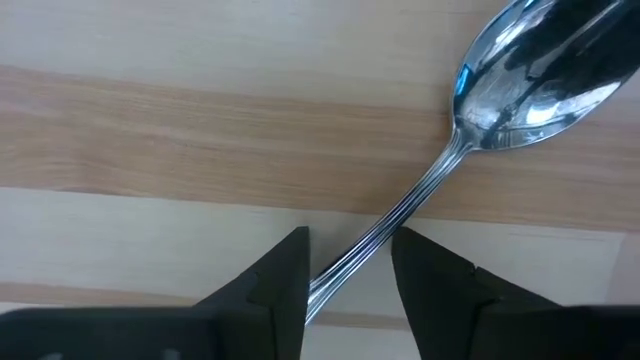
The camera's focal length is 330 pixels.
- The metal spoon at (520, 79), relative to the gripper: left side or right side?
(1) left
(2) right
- 2
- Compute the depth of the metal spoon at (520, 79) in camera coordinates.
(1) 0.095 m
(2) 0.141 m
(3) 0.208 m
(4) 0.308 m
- 1
